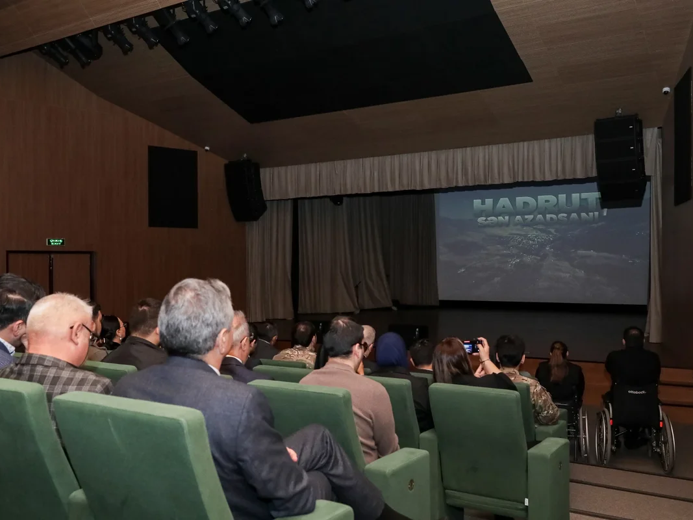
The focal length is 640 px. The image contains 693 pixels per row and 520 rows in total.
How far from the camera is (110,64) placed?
31.0 ft

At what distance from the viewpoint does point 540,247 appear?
1236cm

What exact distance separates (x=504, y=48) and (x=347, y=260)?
7820 millimetres

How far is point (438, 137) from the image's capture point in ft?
31.2

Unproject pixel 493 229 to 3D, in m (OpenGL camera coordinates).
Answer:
(2.95, 0.61, -12.84)

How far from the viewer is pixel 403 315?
43.8ft

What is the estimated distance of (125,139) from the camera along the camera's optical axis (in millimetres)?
10547

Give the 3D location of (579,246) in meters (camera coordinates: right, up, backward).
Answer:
(4.36, 0.25, -11.95)

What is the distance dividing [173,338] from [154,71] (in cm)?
840

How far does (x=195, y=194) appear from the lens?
1134 cm

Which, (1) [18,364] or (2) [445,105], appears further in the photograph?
(2) [445,105]

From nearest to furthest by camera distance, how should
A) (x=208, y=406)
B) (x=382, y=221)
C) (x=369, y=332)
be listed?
(x=208, y=406)
(x=369, y=332)
(x=382, y=221)

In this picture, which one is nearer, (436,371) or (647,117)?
(436,371)

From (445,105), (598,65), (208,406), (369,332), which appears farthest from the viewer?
(445,105)

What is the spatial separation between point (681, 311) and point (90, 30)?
7943 millimetres

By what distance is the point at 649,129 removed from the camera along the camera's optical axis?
8.47 meters

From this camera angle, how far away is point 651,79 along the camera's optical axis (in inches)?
292

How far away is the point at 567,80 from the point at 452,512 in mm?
5864

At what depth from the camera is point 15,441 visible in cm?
203

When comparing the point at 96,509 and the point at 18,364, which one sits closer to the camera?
the point at 96,509

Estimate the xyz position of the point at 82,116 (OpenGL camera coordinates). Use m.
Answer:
(-4.14, 2.25, -10.09)

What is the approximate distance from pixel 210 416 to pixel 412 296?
1334cm

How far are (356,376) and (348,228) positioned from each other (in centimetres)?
1195
